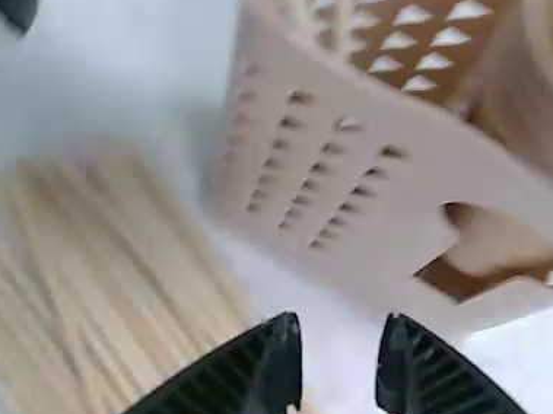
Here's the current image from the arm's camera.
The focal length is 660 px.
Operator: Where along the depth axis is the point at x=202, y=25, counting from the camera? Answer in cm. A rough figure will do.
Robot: 38 cm
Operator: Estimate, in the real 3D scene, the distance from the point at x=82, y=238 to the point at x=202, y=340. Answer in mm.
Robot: 71 mm
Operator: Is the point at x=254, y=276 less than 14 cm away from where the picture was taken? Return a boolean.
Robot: false
